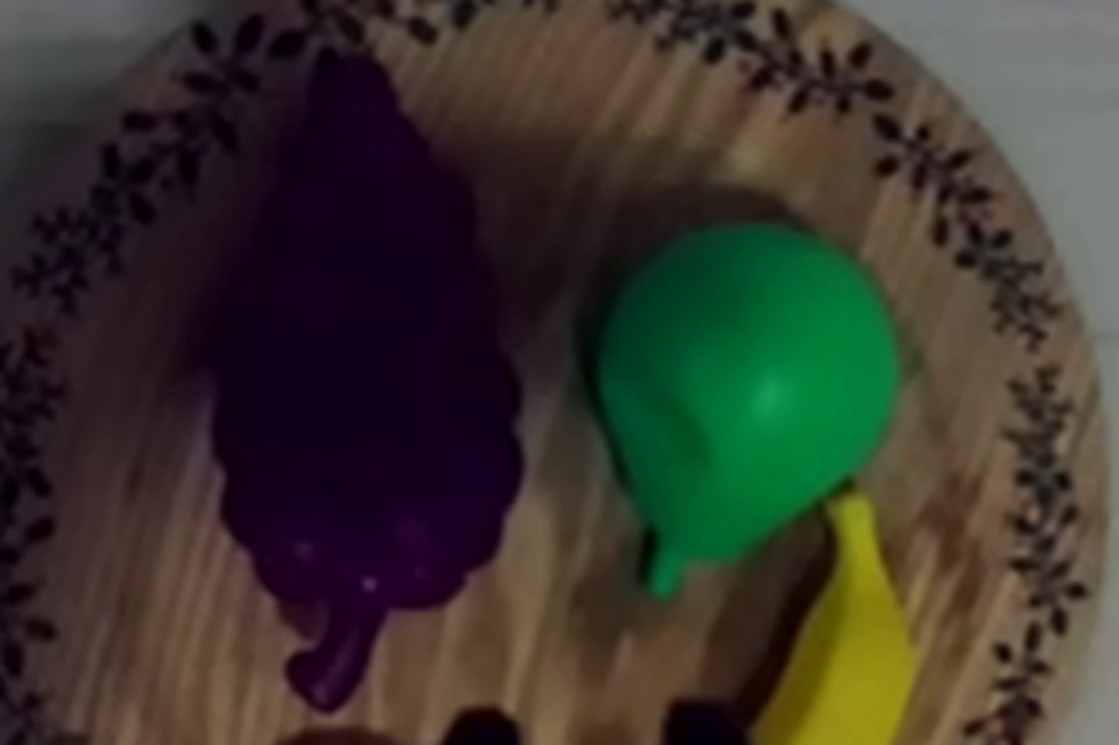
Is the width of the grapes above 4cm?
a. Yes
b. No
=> a.
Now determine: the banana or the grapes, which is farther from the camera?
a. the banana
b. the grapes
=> a.
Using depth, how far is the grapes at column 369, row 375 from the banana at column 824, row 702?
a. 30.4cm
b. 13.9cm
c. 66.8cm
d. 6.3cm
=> b.
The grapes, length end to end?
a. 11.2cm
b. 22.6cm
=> a.
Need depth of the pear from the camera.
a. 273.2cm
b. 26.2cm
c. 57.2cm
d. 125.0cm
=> b.
